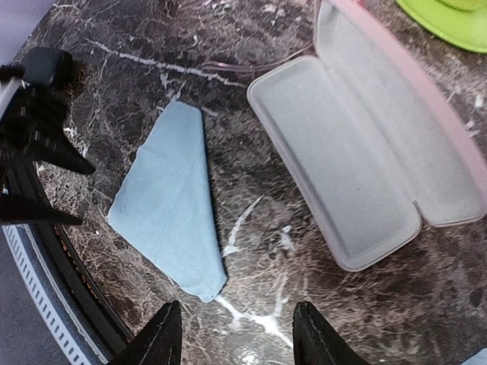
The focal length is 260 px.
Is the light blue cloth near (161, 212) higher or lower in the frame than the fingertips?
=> higher
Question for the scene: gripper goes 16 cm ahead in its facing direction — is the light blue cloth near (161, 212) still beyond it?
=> no
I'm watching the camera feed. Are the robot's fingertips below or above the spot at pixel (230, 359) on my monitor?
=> above
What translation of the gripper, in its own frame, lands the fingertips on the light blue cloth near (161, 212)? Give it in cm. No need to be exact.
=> 7 left, then 3 down, then 12 forward
